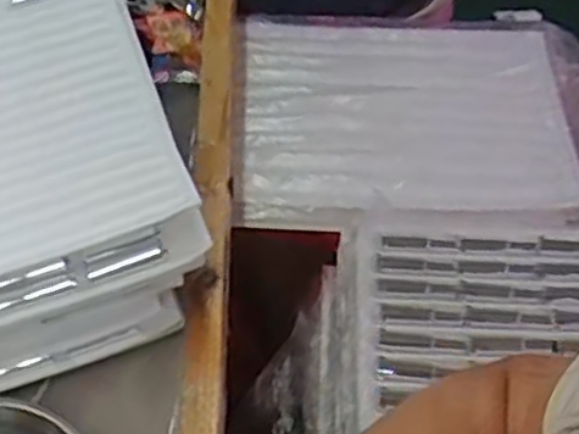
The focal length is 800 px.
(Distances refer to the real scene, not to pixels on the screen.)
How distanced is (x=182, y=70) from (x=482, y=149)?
1.091ft

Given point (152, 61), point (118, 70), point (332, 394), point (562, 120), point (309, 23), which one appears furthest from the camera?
point (309, 23)

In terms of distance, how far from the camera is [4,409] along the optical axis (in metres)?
0.56

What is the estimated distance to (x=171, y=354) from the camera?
60.3 centimetres

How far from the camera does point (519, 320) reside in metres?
0.73

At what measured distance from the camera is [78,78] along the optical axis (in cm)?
62.6

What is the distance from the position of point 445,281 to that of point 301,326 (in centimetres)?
16.7

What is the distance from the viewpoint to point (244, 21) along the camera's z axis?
103.8 cm

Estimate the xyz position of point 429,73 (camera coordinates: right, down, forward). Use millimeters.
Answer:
(167, -170, 961)

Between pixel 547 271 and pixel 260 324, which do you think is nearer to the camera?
pixel 547 271

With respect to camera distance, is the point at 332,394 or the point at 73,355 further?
the point at 332,394

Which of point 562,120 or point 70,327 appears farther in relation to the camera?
point 562,120

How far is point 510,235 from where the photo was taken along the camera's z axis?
0.80 meters

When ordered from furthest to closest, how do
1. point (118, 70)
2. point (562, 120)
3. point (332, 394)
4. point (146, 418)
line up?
point (562, 120) → point (332, 394) → point (118, 70) → point (146, 418)

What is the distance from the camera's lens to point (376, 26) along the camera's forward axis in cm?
103.1

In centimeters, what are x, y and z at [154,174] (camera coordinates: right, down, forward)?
(-9.5, -3.0, 56.5)

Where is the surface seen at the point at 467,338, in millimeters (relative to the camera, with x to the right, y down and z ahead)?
(158, 108, 716)

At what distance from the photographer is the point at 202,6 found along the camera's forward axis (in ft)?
2.87

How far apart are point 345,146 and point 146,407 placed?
408mm

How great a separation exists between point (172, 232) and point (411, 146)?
1.308 ft

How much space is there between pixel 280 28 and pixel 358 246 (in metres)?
0.39

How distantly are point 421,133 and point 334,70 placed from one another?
6.23 inches

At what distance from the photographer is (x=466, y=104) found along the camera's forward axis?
91.4 cm
